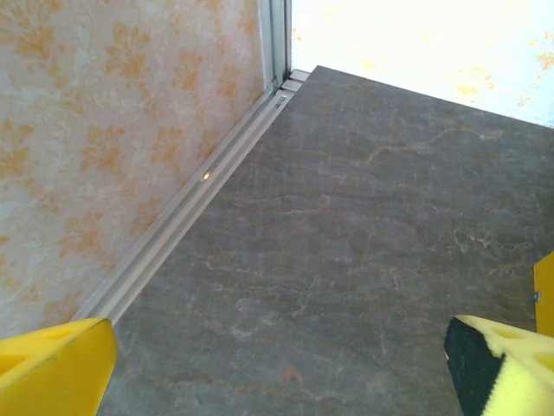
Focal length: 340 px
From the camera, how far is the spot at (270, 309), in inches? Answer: 13.0
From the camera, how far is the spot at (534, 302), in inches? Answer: 12.7
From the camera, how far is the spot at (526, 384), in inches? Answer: 2.5
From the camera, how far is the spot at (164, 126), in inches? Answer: 15.8
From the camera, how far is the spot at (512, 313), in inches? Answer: 12.5
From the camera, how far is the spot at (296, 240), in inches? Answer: 14.6
